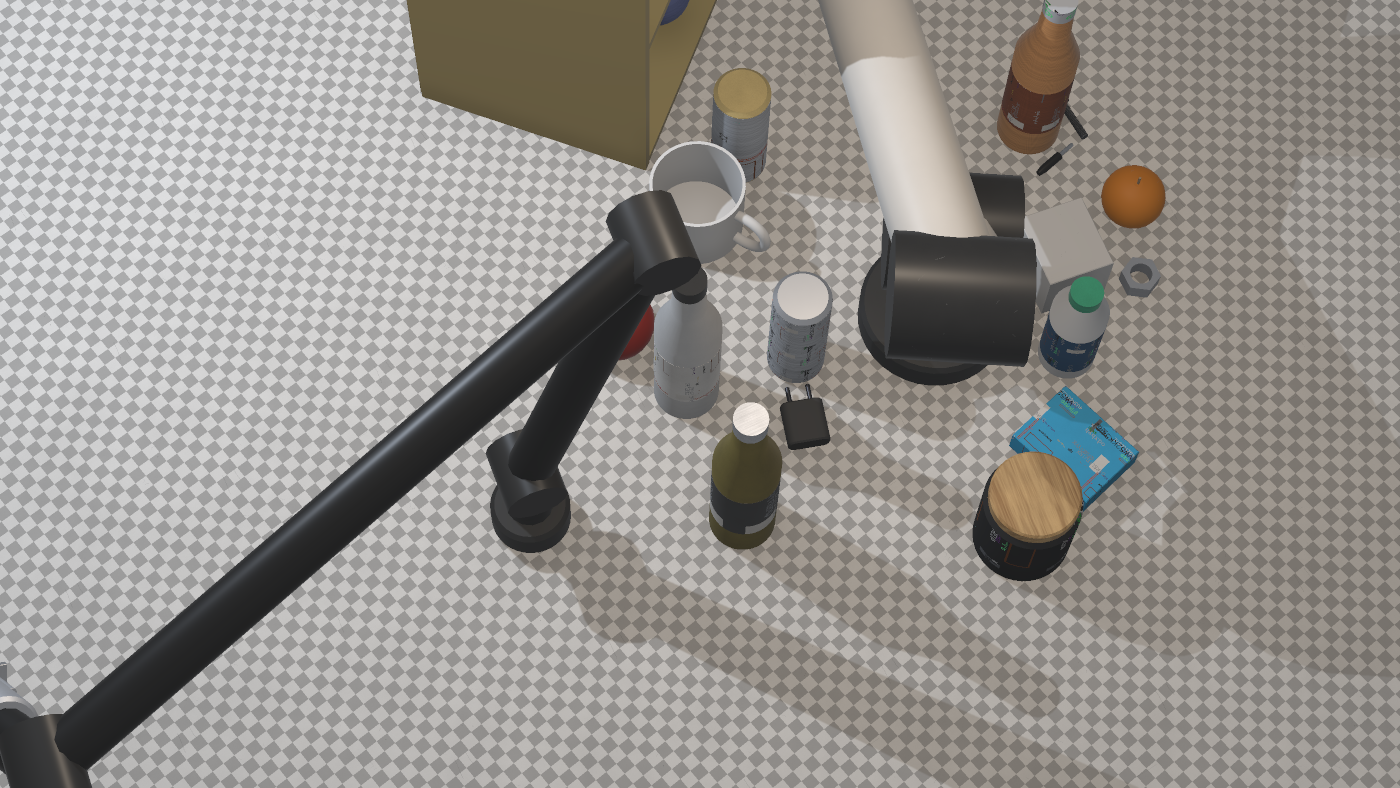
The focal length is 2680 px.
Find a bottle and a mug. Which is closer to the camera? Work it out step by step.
Bottle: at (745, 481), depth: about 226.6 cm
Mug: at (708, 198), depth: about 254.0 cm
Compare the depths: 226.6 < 254.0
Answer: bottle
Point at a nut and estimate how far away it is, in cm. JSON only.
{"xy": [1143, 268], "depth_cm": 251.4}
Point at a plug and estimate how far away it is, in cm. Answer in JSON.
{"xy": [1053, 160], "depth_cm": 255.8}
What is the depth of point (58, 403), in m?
2.449
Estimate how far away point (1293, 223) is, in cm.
254.5
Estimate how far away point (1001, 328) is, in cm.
217.1
